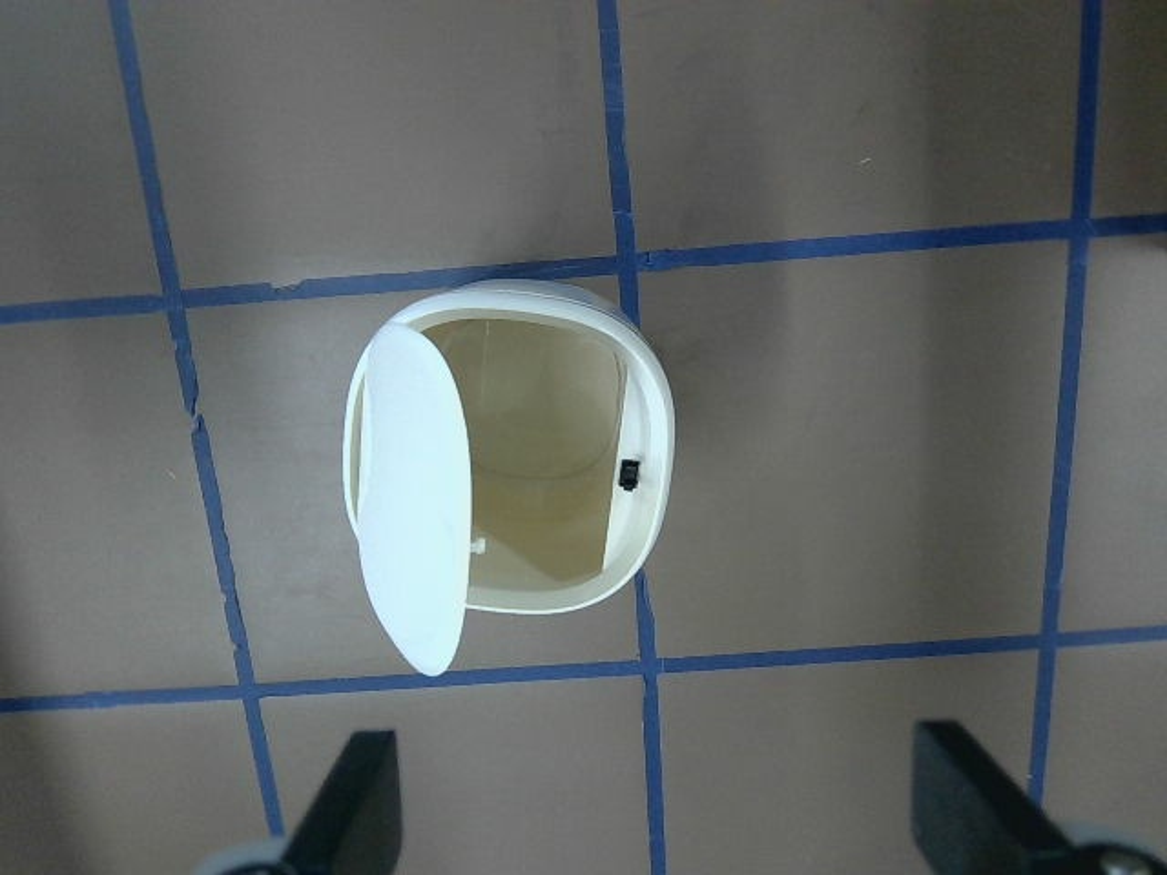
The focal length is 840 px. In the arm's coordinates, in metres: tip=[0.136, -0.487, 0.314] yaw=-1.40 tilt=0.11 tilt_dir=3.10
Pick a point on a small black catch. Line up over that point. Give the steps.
Small black catch: pixel (628, 478)
Spot straight below the gripper: (629, 491)
Gap right in the image ~ 0.000 m
Gap up in the image ~ 0.006 m
Image right, in the arm's axes = (cos(yaw), sin(yaw)) = (cos(-1.40), sin(-1.40)) = (0.170, -0.985)
Image up, in the arm's axes = (-sin(yaw), cos(yaw)) = (0.985, 0.170)
Move = gap right * image right + gap up * image up = 0.000 * (0.170, -0.985) + 0.006 * (0.985, 0.170) = (0.006, 0.001) m
Goal = tip + move = (0.136, -0.487) + (0.006, 0.001) = (0.142, -0.486) m
Length of the move = sqrt(0.006**2 + 0.001**2) = 0.006 m
Lined up already (within 0.02 m)? 0.006 < 0.02, so yes
